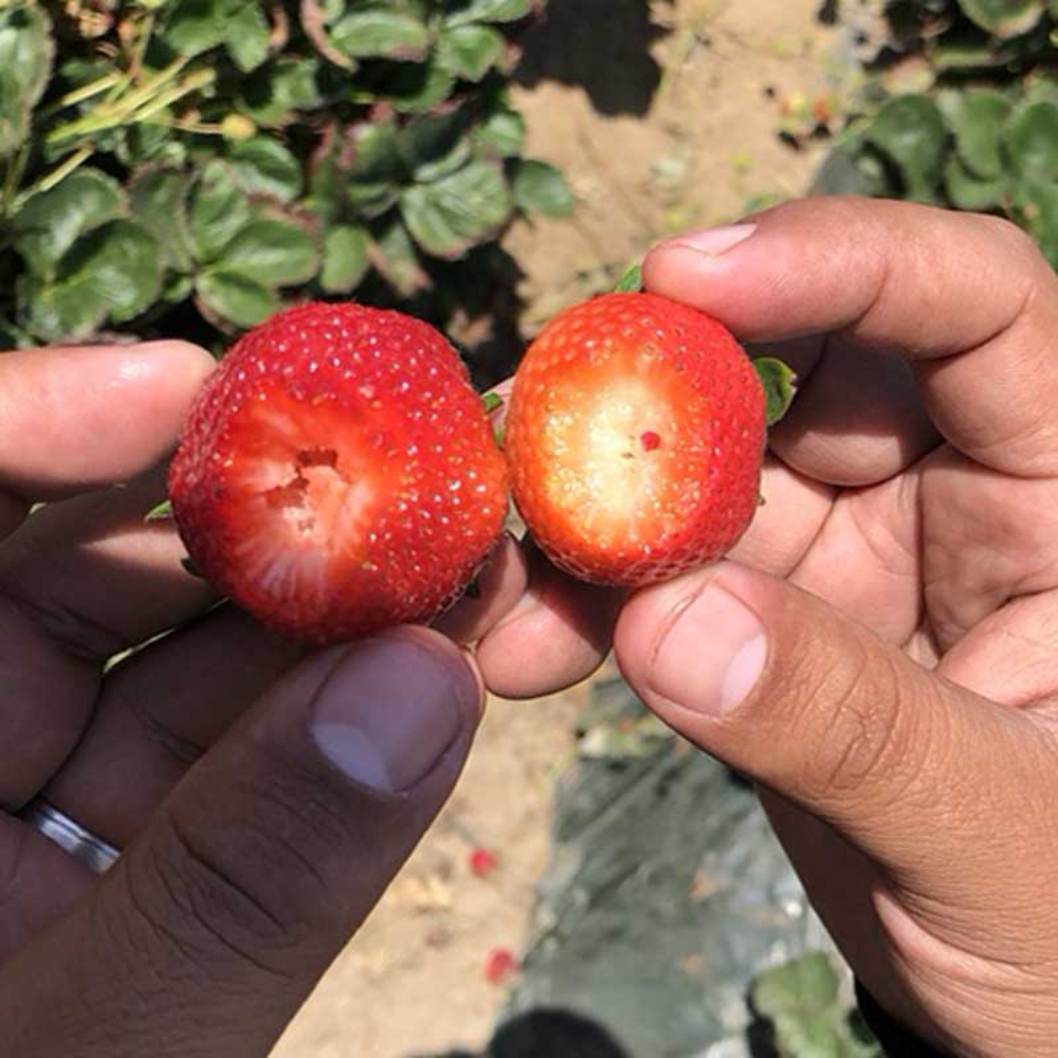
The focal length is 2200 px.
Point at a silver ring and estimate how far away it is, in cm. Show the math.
Position in the image: (69, 835)
Edges: (27, 806), (113, 865)
Apparent span = sqrt((113 - 27)^2 + (865 - 806)^2) = 104 px
True span: about 1.3 cm
Distance from the camera = focal length * true span / apparent span = 2200 * 1.3 / 104 = 27.5 cm
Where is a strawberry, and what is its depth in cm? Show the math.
Position in the image: (339, 474)
Edges: (315, 640), (363, 307)
Apparent span = sqrt((363 - 315)^2 + (640 - 307)^2) = 336 px
True span: about 3.4 cm
Distance from the camera = focal length * true span / apparent span = 2200 * 3.4 / 336 = 22.3 cm
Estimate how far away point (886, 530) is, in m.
0.288
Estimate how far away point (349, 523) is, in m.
0.221
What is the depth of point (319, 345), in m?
0.224
